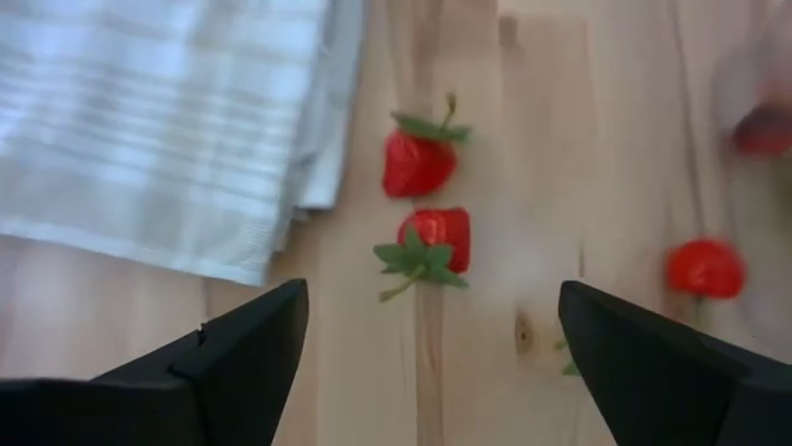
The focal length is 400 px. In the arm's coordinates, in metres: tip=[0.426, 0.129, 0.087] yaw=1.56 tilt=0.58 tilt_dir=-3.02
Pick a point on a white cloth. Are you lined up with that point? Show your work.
White cloth: pixel (162, 112)
Where the gripper would land: (436, 311)
Error right in the image: about -0.135 m
Error up in the image: about 0.099 m
Image right, in the arm's axes = (cos(yaw), sin(yaw)) = (cos(1.56), sin(1.56)) = (0.011, 1.000)
Image up, in the arm's axes = (-sin(yaw), cos(yaw)) = (-1.000, 0.011)
Move = error right * image right + error up * image up = -0.135 * (0.011, 1.000) + 0.099 * (-1.000, 0.011) = (-0.100, -0.134) m
Target = tip + move = (0.426, 0.129) + (-0.100, -0.134) = (0.326, -0.005) m
Distance to move = sqrt((-0.100)^2 + (-0.134)^2) = 0.167 m
Lined up (within 0.02 m)? 0.167 >= 0.02, so no
